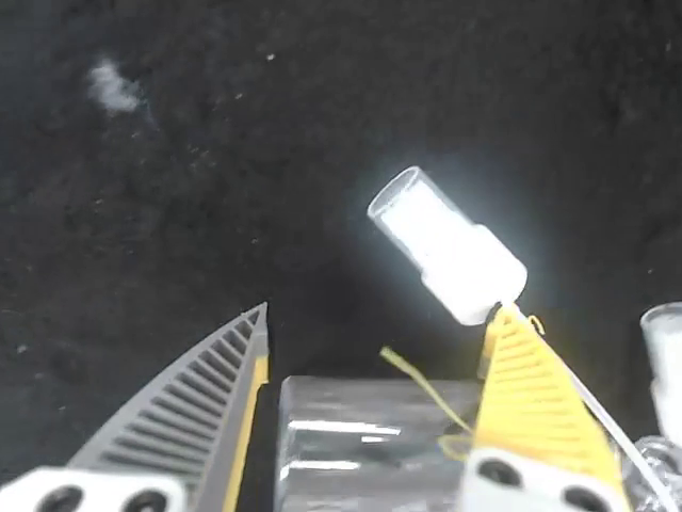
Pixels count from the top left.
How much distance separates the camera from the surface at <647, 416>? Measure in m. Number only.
0.176
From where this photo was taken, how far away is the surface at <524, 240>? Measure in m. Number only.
0.142
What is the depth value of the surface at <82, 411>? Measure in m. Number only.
0.171
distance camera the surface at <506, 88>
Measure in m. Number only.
0.123
